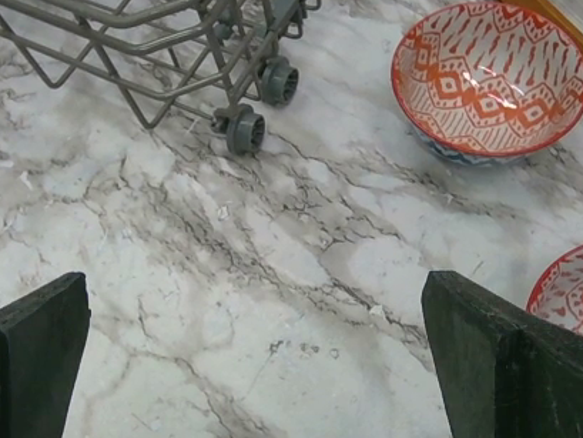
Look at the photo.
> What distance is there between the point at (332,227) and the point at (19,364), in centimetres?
About 28.0 cm
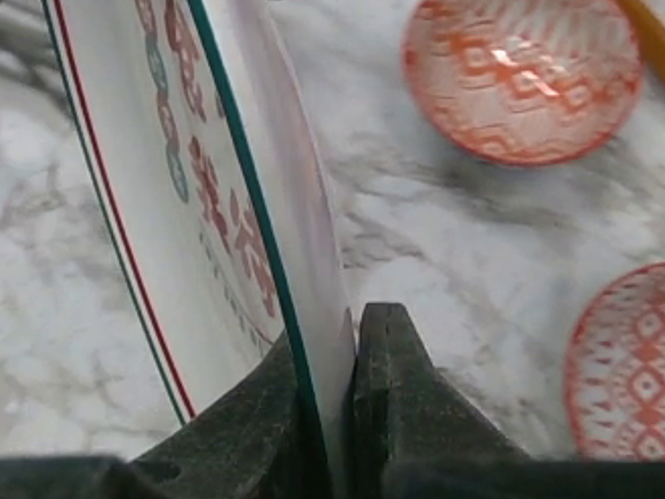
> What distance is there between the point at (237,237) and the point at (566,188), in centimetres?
About 28.1 cm
